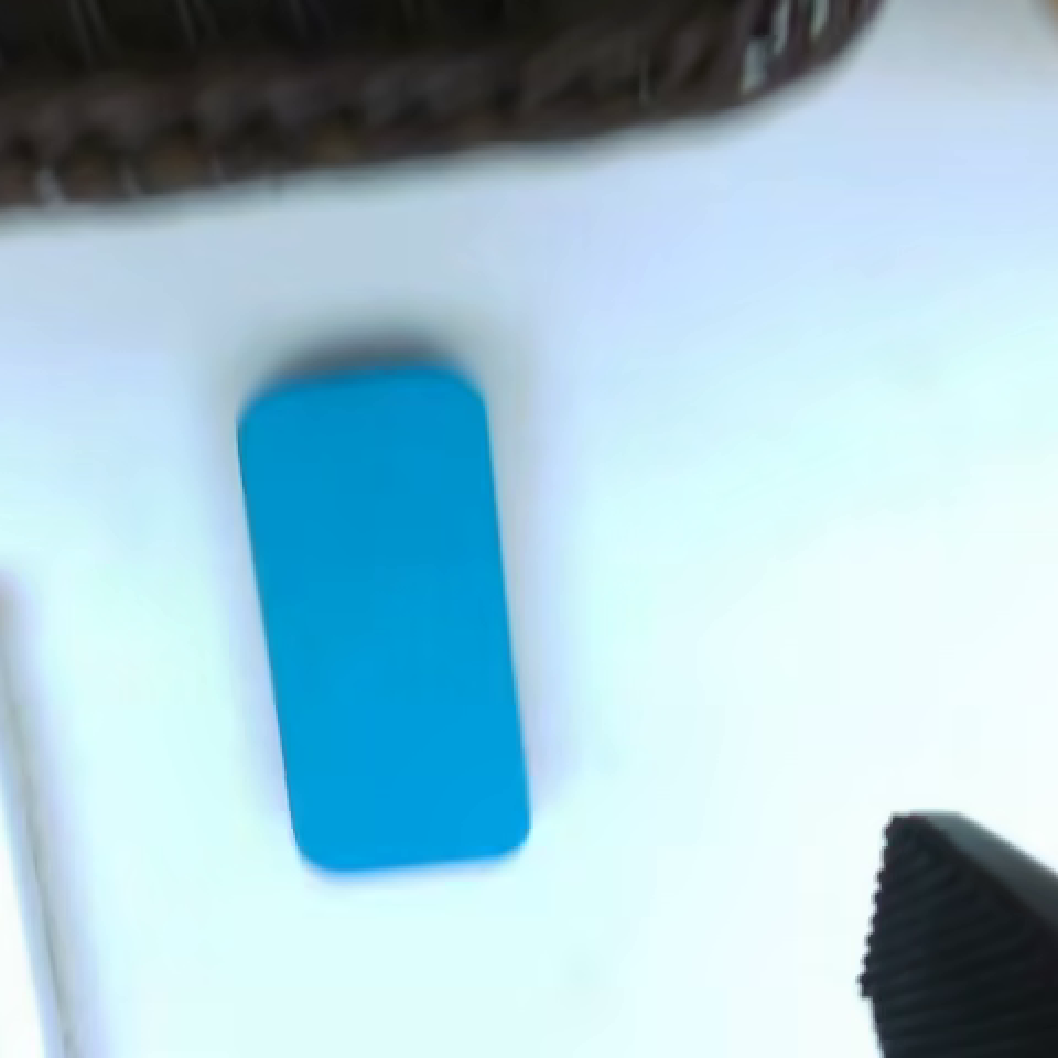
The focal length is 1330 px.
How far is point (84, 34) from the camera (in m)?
0.249
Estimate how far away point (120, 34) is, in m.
0.249
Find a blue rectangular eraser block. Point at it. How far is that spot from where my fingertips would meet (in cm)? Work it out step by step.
Where the fingertips would meet: at (424, 860), depth ≈ 12.4 cm
Blue rectangular eraser block: at (380, 624), depth ≈ 26.4 cm
Forward = object depth - fingertip depth = 26.4 - 12.4 = 14.0 cm
Right of the fingertips ≈ -0.5 cm
Down from the fingertips ≈ -1.2 cm
Total distance = √(forward² + right² + down²) = √(14.0² + (-0.5)² + (-1.2)²) = 14.1 cm
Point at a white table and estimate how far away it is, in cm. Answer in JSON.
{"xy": [816, 441], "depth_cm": 27.2}
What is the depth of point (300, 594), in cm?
26.2
